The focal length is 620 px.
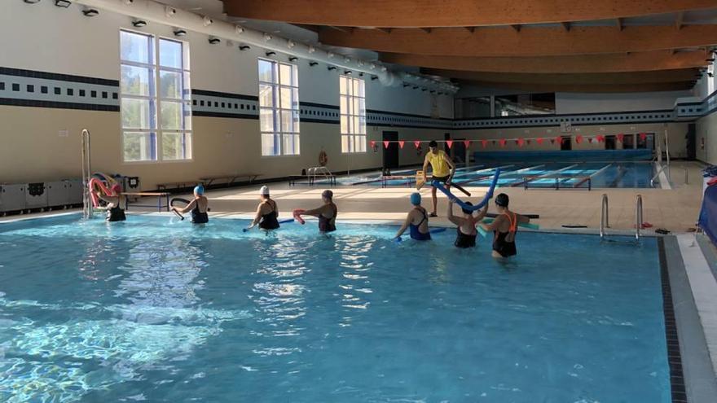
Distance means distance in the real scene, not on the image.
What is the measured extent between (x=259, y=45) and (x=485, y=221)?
12.3 meters

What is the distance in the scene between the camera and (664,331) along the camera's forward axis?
437 cm

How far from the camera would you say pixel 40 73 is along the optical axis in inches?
499

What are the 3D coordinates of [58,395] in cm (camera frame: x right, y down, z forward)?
(-170, 110, 350)

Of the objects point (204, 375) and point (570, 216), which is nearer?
point (204, 375)

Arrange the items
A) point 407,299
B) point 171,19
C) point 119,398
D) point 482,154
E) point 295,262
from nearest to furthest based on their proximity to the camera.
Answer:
point 119,398, point 407,299, point 295,262, point 171,19, point 482,154

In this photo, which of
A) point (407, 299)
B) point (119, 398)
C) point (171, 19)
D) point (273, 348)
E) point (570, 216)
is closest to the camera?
point (119, 398)

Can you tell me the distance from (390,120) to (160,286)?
81.1ft

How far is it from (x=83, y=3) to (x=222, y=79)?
604cm

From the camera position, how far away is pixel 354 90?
2714 cm

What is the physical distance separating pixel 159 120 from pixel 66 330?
1214cm

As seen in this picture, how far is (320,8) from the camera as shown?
605 inches

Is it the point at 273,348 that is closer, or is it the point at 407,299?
the point at 273,348

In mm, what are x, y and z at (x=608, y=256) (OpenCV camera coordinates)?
(2926, 640, 7238)

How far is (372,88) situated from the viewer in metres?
28.5

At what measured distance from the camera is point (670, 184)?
15711mm

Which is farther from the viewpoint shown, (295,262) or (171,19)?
(171,19)

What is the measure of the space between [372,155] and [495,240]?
21.7 meters

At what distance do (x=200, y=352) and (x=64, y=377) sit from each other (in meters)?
0.84

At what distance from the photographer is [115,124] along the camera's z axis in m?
14.6

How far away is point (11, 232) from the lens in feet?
32.9

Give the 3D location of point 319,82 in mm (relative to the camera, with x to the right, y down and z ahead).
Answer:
(-1489, -4576, 23766)

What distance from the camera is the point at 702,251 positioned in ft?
22.2
